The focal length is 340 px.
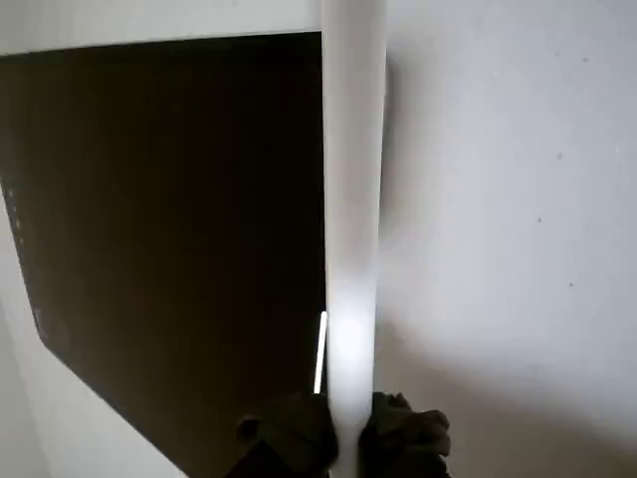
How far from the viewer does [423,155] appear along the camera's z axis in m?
0.106

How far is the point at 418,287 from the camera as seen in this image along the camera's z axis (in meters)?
0.120

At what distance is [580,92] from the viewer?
81 millimetres

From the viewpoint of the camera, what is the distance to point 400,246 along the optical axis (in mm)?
119

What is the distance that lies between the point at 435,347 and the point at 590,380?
0.140 ft

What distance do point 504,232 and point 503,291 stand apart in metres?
0.018

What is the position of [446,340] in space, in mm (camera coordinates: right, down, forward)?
(54, 27, 119)

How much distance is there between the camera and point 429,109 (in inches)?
4.00

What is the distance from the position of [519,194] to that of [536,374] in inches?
2.19

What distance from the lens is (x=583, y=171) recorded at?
85mm

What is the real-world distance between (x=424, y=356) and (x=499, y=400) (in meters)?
0.026

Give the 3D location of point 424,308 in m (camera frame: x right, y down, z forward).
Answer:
(0.047, 0.016, 0.121)

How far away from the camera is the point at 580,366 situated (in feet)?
0.322

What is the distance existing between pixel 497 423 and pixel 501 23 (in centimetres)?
12.0

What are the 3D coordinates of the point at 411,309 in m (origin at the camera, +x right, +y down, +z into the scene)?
(0.043, 0.017, 0.123)

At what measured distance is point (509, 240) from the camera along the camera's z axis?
10.0 centimetres

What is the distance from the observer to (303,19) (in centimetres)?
11.5
